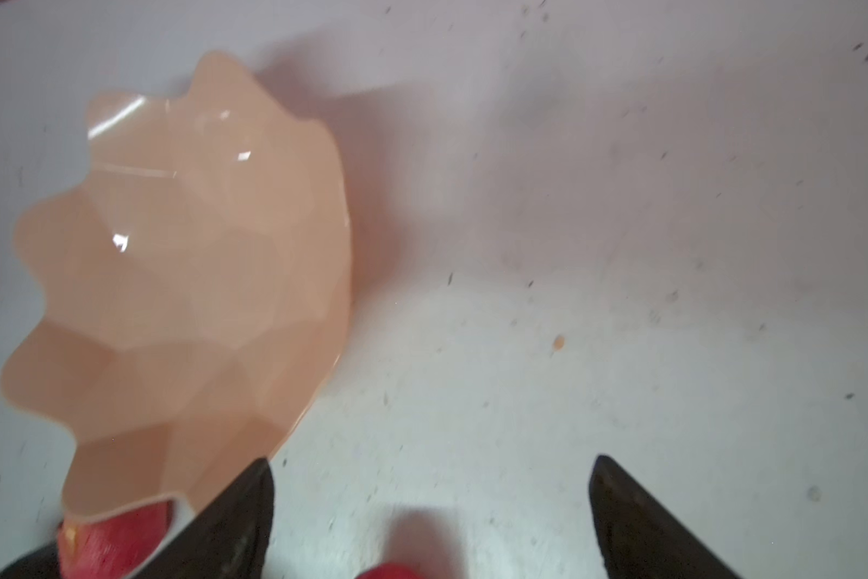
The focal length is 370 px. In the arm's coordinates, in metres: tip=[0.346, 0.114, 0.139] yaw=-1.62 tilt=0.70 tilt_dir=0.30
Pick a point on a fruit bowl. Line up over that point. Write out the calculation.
Fruit bowl: pixel (187, 260)
Where the gripper would land: (485, 399)
Gap right in the image ≈ -0.228 m
Gap up in the image ≈ 0.092 m
Image right, in the arm's axes = (cos(yaw), sin(yaw)) = (cos(-1.62), sin(-1.62)) = (-0.049, -0.999)
Image up, in the arm's axes = (-sin(yaw), cos(yaw)) = (0.999, -0.049)
Move = gap right * image right + gap up * image up = -0.228 * (-0.049, -0.999) + 0.092 * (0.999, -0.049) = (0.103, 0.223) m
Goal = tip + move = (0.346, 0.114) + (0.103, 0.223) = (0.449, 0.337) m
Distance to move = sqrt(0.103^2 + 0.223^2) = 0.246 m
Lined up before moving (within 0.02 m)? 0.246 >= 0.02, so no
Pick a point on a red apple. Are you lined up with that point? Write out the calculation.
Red apple: pixel (104, 550)
Where the gripper would land: (485, 399)
Gap right in the image ≈ -0.229 m
Gap up in the image ≈ -0.084 m
Image right, in the arm's axes = (cos(yaw), sin(yaw)) = (cos(-1.62), sin(-1.62)) = (-0.049, -0.999)
Image up, in the arm's axes = (-sin(yaw), cos(yaw)) = (0.999, -0.049)
Move = gap right * image right + gap up * image up = -0.229 * (-0.049, -0.999) + (-0.084) * (0.999, -0.049) = (-0.073, 0.233) m
Goal = tip + move = (0.346, 0.114) + (-0.073, 0.233) = (0.273, 0.347) m
Distance to move = sqrt((-0.073)^2 + 0.233^2) = 0.244 m
Lined up (within 0.02 m)? 0.244 >= 0.02, so no
